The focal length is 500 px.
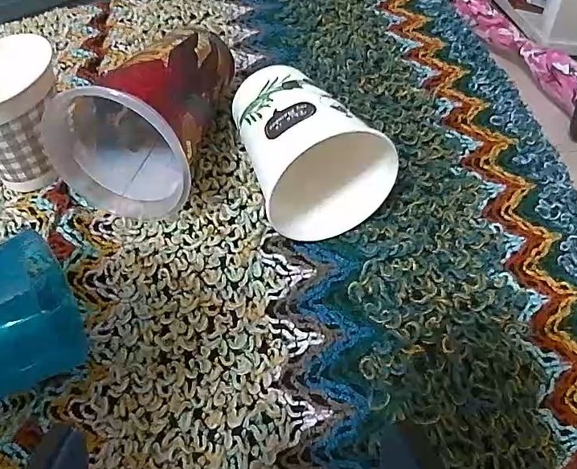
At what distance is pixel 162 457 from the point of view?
201mm

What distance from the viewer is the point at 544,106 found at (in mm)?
1301

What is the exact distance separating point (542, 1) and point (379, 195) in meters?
1.63

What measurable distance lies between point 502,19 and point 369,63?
4.102 ft

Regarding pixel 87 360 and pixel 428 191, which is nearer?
pixel 87 360

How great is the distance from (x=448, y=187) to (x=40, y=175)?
250 millimetres

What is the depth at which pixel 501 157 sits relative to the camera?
310 millimetres

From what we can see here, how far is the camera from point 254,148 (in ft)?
0.82

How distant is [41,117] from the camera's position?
0.827ft

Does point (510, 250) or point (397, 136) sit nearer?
point (510, 250)

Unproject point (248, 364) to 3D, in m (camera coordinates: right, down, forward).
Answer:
(-0.018, 0.061, 0.226)

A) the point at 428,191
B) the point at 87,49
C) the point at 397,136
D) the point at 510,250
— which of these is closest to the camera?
the point at 510,250

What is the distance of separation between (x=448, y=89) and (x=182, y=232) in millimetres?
221

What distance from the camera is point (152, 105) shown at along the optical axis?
0.733 feet

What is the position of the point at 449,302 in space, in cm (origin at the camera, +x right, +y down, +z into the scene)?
(8.3, 3.3, 24.5)

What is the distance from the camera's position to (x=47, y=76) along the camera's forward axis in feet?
0.79

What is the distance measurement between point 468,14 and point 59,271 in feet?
4.84

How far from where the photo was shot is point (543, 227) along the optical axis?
0.28m

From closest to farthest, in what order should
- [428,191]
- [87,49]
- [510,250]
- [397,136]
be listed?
[510,250], [428,191], [397,136], [87,49]

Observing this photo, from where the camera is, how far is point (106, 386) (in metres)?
0.22

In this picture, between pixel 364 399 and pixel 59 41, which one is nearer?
pixel 364 399

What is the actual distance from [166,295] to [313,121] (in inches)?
4.48

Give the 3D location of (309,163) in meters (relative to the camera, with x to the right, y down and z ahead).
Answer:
(0.011, -0.035, 0.246)
